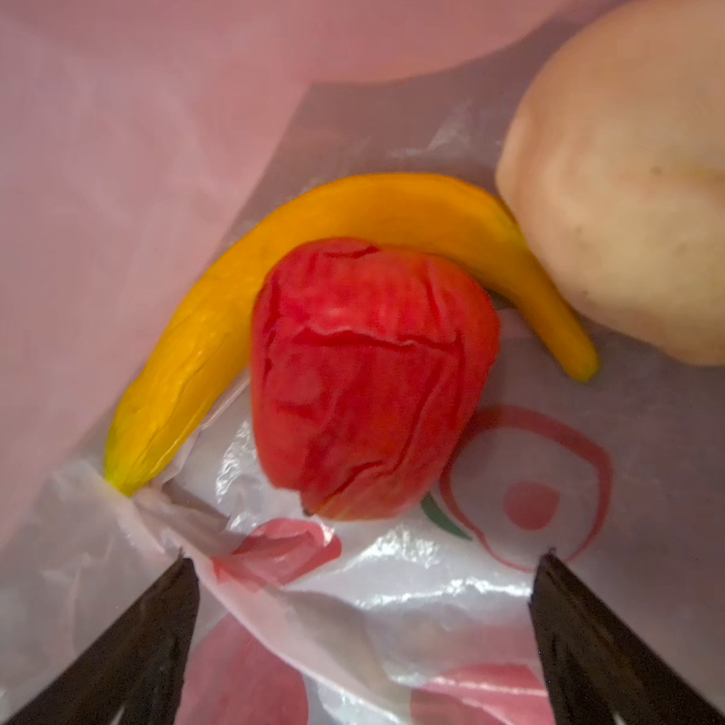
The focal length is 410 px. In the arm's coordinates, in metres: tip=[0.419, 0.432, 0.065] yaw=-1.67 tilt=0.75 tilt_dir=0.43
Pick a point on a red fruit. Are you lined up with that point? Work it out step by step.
Red fruit: at (364, 383)
Spot straight below the gripper: (422, 538)
Error right in the image ≈ 0.006 m, after correcting for the viewing angle (in raw pixels, the point is left of the landing spot)
Error up in the image ≈ 0.044 m
Image right, in the arm's axes = (cos(yaw), sin(yaw)) = (cos(-1.67), sin(-1.67)) = (-0.099, -0.995)
Image up, in the arm's axes = (-sin(yaw), cos(yaw)) = (0.995, -0.099)
Move = error right × image right + error up × image up = 0.006 × (-0.099, -0.995) + 0.044 × (0.995, -0.099) = (0.043, -0.010) m
Target = tip + move = (0.419, 0.432) + (0.043, -0.010) = (0.462, 0.422) m
Length of the move = √(0.043² + (-0.010)²) = 0.044 m
Lined up (within 0.02 m)? 0.044 ≥ 0.02, so no
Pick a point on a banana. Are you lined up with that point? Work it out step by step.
Banana: at (220, 332)
Spot straight below the gripper: (422, 538)
Error right in the image ≈ -0.068 m
Error up in the image ≈ 0.068 m
Image right, in the arm's axes = (cos(yaw), sin(yaw)) = (cos(-1.67), sin(-1.67)) = (-0.099, -0.995)
Image up, in the arm's axes = (-sin(yaw), cos(yaw)) = (0.995, -0.099)
Move = error right × image right + error up × image up = -0.068 × (-0.099, -0.995) + 0.068 × (0.995, -0.099) = (0.074, 0.061) m
Target = tip + move = (0.419, 0.432) + (0.074, 0.061) = (0.493, 0.493) m
Length of the move = √(0.074² + 0.061²) = 0.096 m
Lined up (within 0.02 m)? 0.096 ≥ 0.02, so no
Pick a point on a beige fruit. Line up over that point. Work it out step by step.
Beige fruit: at (715, 189)
Spot straight below the gripper: (422, 538)
Error right in the image ≈ 0.072 m
Error up in the image ≈ 0.073 m
Image right, in the arm's axes = (cos(yaw), sin(yaw)) = (cos(-1.67), sin(-1.67)) = (-0.099, -0.995)
Image up, in the arm's axes = (-sin(yaw), cos(yaw)) = (0.995, -0.099)
Move = error right × image right + error up × image up = 0.072 × (-0.099, -0.995) + 0.073 × (0.995, -0.099) = (0.066, -0.079) m
Target = tip + move = (0.419, 0.432) + (0.066, -0.079) = (0.485, 0.353) m
Length of the move = √(0.066² + (-0.079)²) = 0.103 m
Lined up before moving (within 0.02 m)? 0.103 ≥ 0.02, so no
